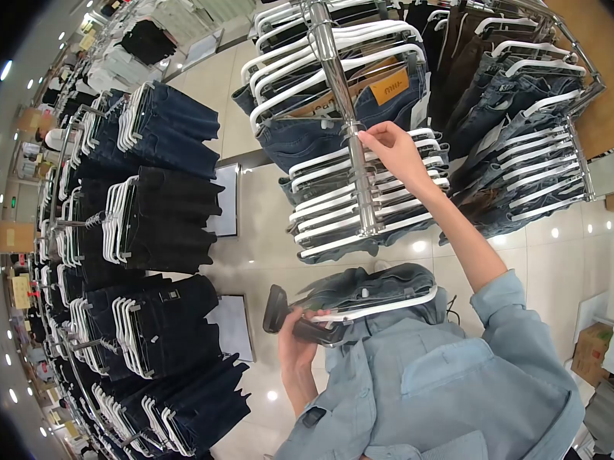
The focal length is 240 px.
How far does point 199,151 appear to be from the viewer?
1160mm

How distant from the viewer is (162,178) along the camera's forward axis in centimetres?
88.1

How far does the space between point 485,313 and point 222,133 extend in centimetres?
219.1

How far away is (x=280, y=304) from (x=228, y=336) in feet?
5.433

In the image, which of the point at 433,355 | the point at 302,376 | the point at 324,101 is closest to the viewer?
the point at 433,355

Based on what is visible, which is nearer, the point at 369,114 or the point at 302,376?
the point at 302,376

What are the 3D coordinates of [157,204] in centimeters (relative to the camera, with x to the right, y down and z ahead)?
(-66.4, -11.9, 89.2)

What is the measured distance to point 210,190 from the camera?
1.226m

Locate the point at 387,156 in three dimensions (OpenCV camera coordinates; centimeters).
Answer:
(12.4, -11.6, 34.2)

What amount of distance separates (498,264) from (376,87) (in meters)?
0.387

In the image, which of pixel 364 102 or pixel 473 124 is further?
pixel 473 124

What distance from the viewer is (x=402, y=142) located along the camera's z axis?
0.332 meters

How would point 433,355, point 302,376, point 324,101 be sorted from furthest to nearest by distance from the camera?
point 324,101 → point 302,376 → point 433,355

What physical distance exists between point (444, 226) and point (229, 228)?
1749mm

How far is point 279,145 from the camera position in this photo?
499 millimetres

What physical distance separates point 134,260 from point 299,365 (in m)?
0.877

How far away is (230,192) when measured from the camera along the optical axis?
1.845 m

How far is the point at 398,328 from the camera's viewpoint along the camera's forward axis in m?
0.378

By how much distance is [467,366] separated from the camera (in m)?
0.191

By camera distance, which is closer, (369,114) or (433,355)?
(433,355)

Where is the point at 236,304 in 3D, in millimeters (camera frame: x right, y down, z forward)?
(-580, 596, 1792)

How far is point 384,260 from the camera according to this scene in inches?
60.04

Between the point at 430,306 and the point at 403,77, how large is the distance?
485 mm
